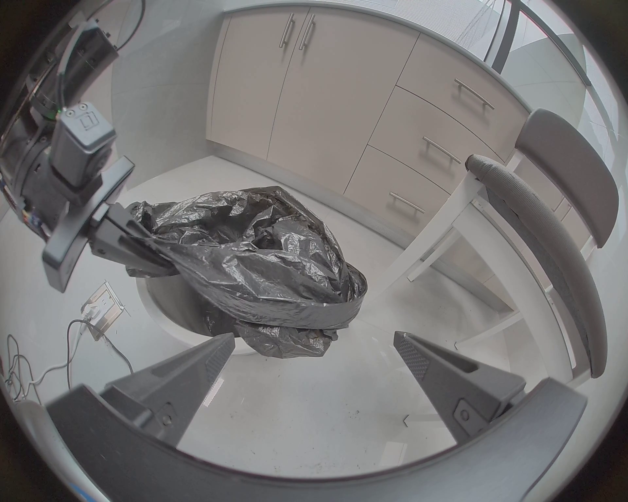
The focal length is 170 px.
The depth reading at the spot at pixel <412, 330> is four hundred seventy-seven millimetres.
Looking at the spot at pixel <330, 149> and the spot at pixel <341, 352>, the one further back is the spot at pixel <330, 149>.
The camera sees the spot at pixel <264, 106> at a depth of five hundred thirty-four millimetres.
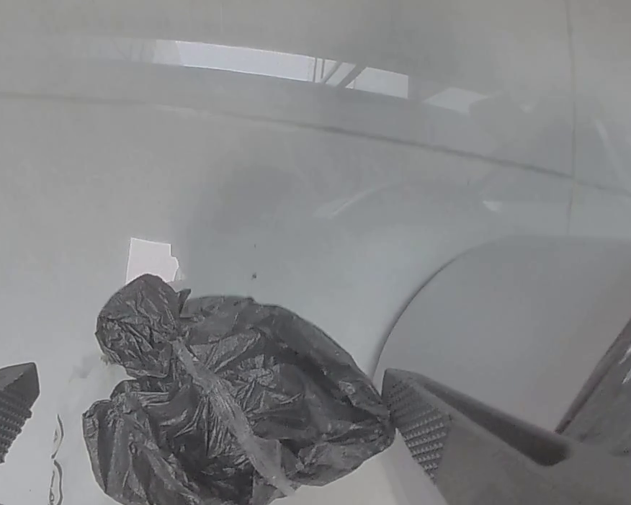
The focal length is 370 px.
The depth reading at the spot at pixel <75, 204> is two hundred millimetres.
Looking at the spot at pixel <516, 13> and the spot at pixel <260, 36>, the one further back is the spot at pixel <516, 13>.
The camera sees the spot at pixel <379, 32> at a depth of two hundred twenty-seven millimetres.
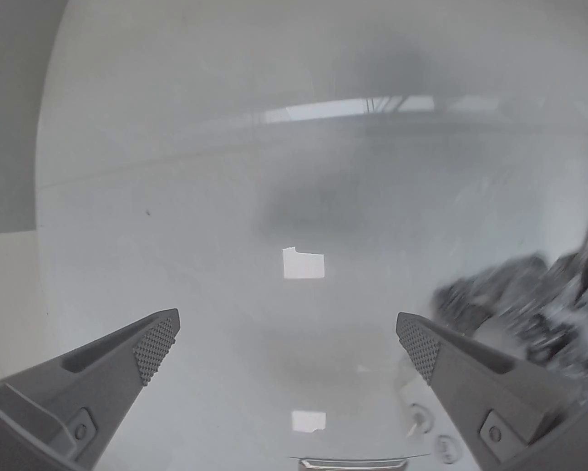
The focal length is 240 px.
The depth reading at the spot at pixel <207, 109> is one hundred fifty-nine millimetres.
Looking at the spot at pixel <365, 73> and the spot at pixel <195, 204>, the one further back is the spot at pixel <195, 204>.
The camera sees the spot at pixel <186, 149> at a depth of one hundred sixty-seven millimetres.
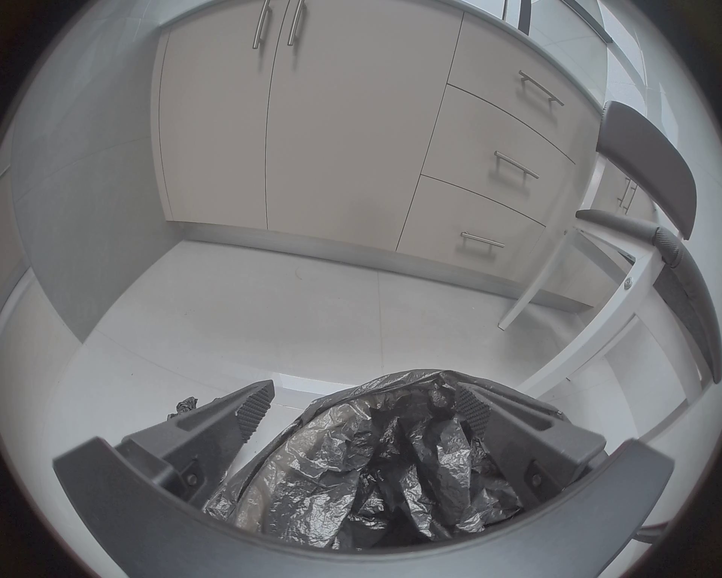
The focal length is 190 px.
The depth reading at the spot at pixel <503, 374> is four hundred eighteen millimetres.
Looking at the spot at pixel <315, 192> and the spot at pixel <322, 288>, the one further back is the spot at pixel <322, 288>.
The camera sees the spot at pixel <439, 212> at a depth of four hundred sixty-eight millimetres.
